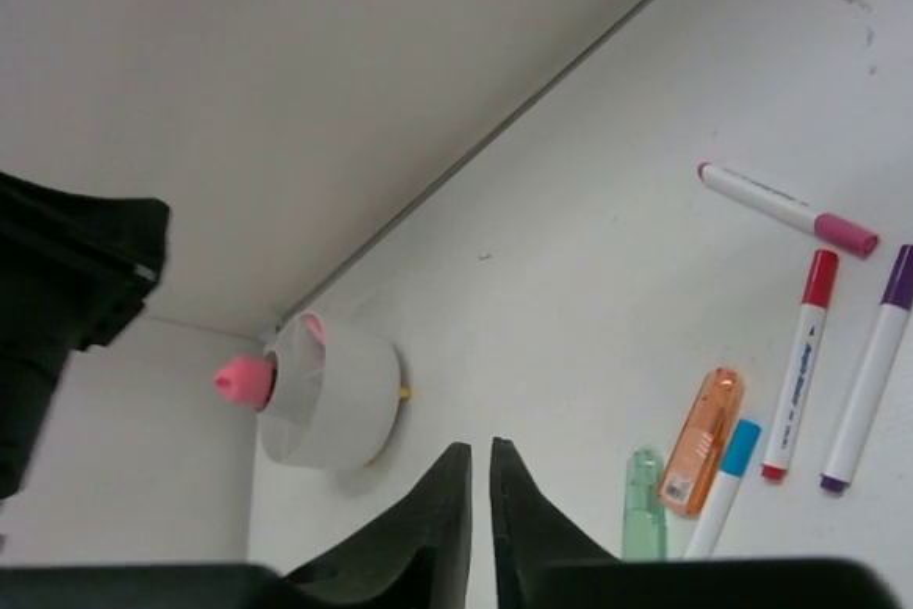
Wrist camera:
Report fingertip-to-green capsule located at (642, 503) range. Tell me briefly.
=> About 252 millimeters straight-line.
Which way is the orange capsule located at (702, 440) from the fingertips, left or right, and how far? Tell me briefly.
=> Should be 116 millimeters right.
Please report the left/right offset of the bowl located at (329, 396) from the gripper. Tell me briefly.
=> 145 millimeters left, approximately.
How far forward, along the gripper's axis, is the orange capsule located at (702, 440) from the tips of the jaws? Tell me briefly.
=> About 111 millimeters.
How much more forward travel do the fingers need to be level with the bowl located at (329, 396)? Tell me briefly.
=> About 249 millimeters along the axis.
